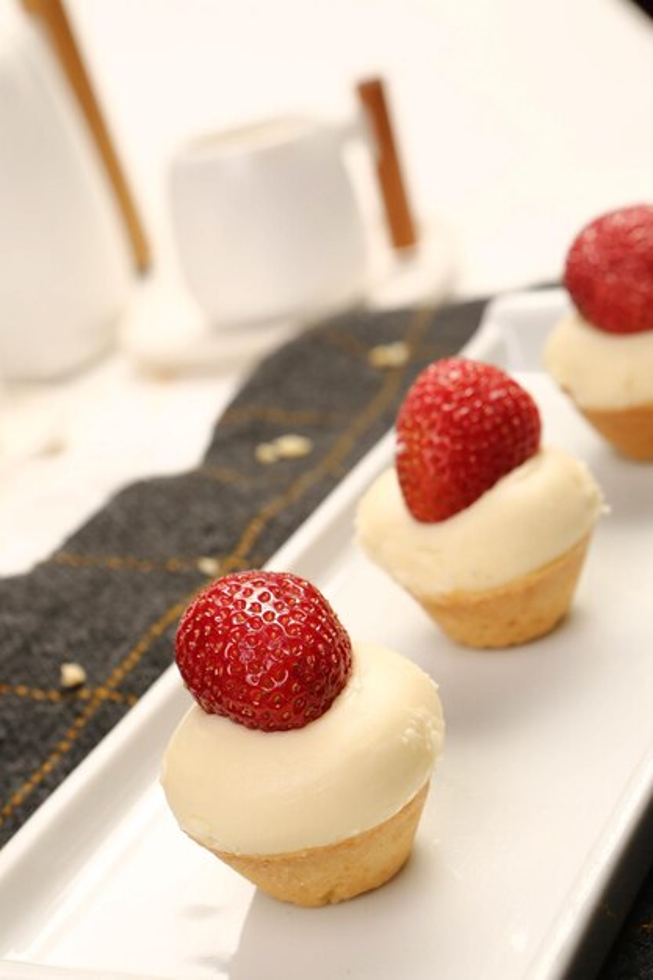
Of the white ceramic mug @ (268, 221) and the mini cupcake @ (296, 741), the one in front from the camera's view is the mini cupcake.
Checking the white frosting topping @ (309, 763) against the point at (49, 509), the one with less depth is the white frosting topping @ (309, 763).
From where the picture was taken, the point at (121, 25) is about 36.2 inches away.
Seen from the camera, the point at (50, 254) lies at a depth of 26.8 inches.
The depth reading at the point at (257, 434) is 23.4 inches.
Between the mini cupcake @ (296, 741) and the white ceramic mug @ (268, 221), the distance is 12.5 inches.
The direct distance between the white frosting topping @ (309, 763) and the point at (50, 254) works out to 13.0 inches.
